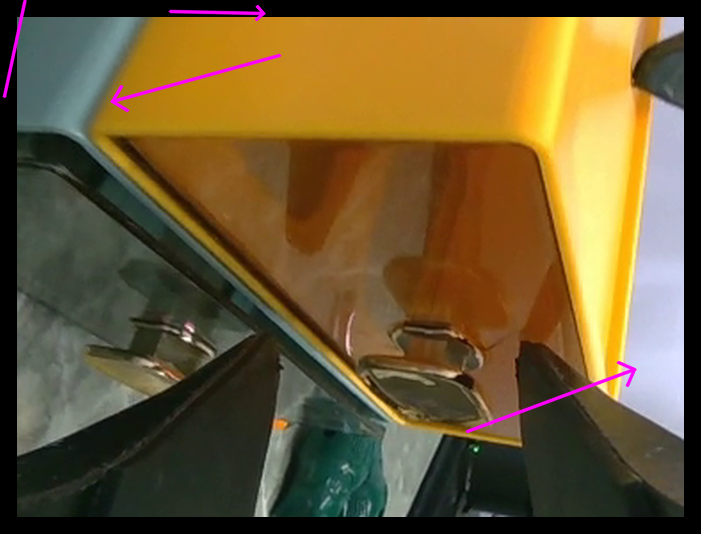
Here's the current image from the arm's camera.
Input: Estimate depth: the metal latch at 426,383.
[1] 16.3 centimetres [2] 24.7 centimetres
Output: 1
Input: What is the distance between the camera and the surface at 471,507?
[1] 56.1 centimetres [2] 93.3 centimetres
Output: 1
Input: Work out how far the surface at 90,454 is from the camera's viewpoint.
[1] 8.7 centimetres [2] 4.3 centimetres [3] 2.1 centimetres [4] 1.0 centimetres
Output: 1
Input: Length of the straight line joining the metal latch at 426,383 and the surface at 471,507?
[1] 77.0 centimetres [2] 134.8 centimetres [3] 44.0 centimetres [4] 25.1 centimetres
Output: 3
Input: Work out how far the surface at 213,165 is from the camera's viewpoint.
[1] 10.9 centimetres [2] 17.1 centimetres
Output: 1
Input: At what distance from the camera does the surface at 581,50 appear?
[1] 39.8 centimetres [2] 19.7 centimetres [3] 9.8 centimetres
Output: 3
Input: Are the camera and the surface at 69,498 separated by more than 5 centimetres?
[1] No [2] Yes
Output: 2
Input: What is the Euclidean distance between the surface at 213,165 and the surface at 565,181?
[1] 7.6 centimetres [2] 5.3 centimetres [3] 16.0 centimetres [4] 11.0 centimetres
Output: 2
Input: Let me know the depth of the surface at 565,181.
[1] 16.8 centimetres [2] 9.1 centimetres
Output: 2
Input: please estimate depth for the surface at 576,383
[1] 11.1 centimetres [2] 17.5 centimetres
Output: 1
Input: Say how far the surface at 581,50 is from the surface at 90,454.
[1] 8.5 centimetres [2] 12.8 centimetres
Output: 1
